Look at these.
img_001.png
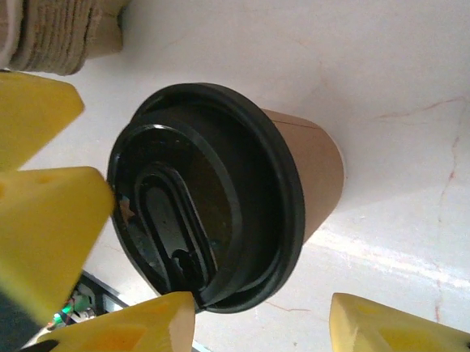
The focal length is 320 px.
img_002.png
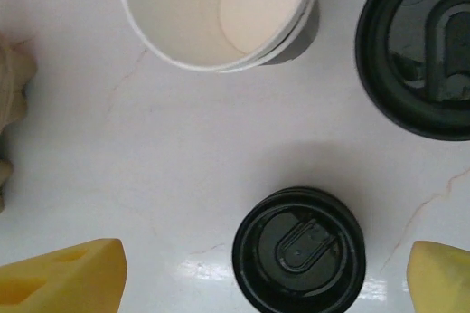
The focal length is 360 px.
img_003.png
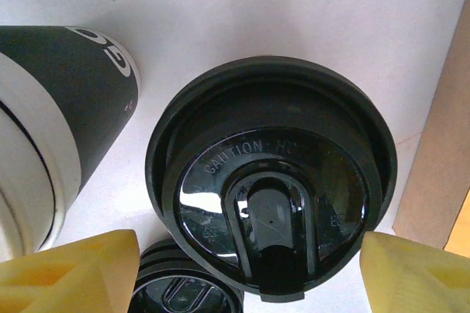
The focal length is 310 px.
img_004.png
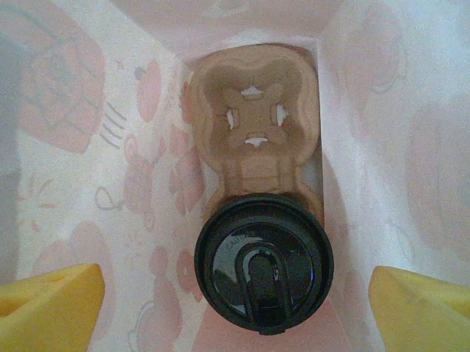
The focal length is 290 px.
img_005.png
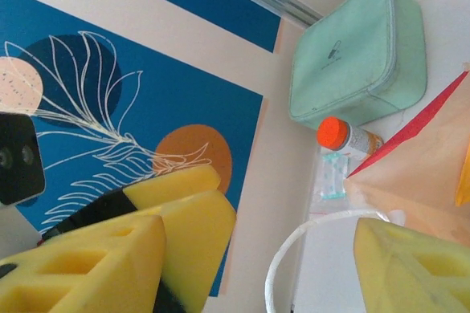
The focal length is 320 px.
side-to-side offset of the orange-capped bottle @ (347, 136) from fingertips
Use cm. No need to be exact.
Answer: 14 to the right
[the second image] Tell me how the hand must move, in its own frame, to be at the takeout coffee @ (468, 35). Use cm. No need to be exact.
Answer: 8 to the right; 4 up; 8 forward
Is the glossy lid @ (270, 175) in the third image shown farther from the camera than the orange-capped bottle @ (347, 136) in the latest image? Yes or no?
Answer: no
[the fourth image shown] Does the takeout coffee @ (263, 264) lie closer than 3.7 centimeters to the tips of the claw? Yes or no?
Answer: no
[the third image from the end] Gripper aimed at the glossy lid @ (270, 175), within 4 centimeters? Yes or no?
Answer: yes
